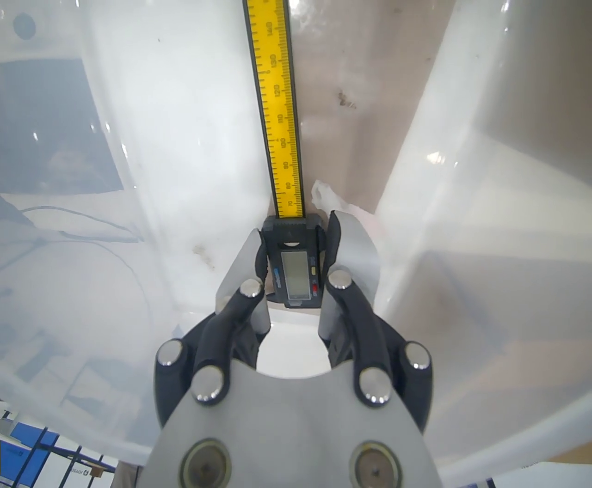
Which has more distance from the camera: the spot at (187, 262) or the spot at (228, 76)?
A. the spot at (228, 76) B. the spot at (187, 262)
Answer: B
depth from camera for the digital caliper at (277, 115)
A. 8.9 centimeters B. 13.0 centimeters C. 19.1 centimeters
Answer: A
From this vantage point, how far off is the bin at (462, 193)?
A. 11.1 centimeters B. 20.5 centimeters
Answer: A
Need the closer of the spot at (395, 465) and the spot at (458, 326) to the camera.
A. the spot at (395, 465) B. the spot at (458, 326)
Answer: A
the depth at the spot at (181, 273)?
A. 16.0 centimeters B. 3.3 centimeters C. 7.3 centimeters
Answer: A
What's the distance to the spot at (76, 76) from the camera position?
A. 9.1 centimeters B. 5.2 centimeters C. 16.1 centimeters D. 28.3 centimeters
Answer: A
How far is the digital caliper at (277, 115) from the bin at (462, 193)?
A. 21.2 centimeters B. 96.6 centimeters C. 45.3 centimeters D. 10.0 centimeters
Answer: D
